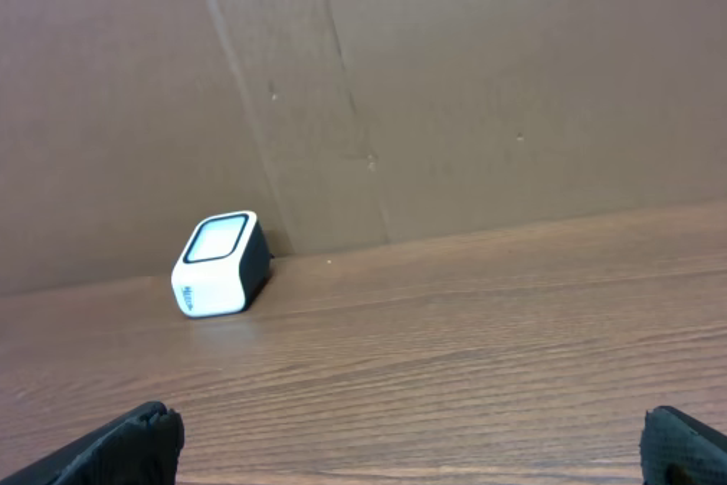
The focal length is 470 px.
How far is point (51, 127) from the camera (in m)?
0.663
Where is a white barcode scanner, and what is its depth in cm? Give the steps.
Pixel: (220, 272)
Endpoints: (173, 272), (271, 256)
Apparent size = √((271 - 173)² + (272 - 256)²) = 99 px
Real size ≈ 12.2 cm
Depth = focal length · real size / apparent size = 470 · 12.2 / 99 = 57.9 cm
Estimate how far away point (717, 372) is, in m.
0.327
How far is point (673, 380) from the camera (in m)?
0.328
